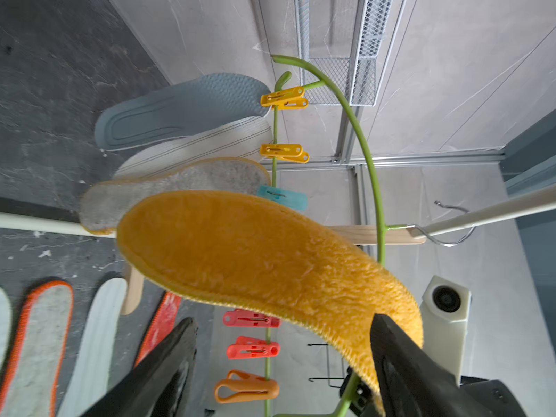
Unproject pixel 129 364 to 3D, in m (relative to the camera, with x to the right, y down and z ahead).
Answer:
(-0.239, 0.234, 0.394)

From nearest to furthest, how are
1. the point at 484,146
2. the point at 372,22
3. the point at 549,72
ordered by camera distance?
the point at 372,22
the point at 549,72
the point at 484,146

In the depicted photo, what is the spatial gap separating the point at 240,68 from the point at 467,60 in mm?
478

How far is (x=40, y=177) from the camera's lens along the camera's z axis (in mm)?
268

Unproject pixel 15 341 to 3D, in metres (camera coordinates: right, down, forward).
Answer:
(-0.258, 0.122, 0.244)

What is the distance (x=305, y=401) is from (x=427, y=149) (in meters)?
0.822

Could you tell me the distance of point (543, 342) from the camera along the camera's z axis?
634 millimetres

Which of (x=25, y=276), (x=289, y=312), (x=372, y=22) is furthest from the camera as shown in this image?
(x=372, y=22)

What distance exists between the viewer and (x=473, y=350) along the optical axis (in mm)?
652

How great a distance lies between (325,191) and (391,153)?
0.838 feet

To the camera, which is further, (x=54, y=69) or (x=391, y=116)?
(x=391, y=116)

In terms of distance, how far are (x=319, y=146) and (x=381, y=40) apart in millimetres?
388

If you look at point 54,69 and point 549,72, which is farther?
point 549,72

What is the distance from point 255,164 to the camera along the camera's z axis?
25.0cm

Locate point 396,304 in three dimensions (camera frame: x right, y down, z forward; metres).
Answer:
(0.065, 0.049, 0.127)

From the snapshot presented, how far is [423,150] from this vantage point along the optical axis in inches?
30.23

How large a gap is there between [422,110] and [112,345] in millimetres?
794

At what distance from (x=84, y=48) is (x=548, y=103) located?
0.986 meters

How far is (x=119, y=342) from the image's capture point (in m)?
0.374

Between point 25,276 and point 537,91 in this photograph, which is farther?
point 537,91

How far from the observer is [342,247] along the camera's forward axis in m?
0.129

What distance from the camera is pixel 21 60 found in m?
0.248

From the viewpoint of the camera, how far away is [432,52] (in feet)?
1.452
